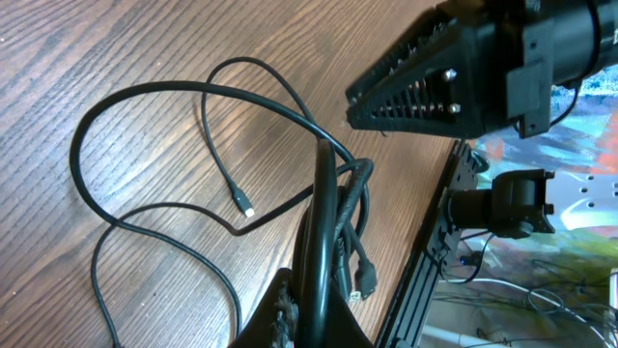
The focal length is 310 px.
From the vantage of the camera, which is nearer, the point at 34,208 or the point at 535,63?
the point at 535,63

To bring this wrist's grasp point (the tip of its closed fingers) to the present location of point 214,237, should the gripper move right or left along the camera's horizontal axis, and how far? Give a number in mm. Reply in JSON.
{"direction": "left", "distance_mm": 96}

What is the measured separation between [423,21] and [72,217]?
30.3cm

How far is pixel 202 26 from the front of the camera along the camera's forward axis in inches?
13.34

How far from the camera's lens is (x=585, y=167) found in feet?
3.22

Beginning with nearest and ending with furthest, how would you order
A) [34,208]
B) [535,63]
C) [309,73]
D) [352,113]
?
[535,63]
[352,113]
[34,208]
[309,73]

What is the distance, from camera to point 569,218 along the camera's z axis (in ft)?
1.21

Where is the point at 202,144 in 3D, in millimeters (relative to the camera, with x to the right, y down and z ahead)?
(-111, -31, 323)

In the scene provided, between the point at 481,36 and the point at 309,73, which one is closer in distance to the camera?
the point at 481,36

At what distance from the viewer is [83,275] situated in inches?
9.96

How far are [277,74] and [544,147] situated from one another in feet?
3.33

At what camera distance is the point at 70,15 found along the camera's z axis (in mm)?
270

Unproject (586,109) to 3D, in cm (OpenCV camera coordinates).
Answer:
(76.7, -18.0, 86.0)

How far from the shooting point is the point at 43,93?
25.3cm

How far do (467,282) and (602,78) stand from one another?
996 mm

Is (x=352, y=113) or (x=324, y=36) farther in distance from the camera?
(x=324, y=36)

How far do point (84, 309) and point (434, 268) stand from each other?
0.45 m

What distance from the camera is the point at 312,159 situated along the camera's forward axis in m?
0.40

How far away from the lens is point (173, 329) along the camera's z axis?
0.29 metres

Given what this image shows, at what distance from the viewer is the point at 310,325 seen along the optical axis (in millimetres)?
66

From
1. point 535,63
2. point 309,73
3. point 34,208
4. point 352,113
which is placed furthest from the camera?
point 309,73

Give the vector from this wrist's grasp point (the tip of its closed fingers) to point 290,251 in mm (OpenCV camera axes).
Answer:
(-22, 56, 272)

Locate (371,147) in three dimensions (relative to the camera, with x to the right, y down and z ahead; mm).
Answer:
(92, -40, 469)

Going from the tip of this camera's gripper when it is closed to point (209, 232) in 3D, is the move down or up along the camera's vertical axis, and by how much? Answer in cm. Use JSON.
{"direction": "down", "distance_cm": 2.5}

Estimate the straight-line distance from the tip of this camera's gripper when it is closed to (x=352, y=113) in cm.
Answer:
13.1

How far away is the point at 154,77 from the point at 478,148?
1150 millimetres

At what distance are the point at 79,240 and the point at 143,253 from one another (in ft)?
0.16
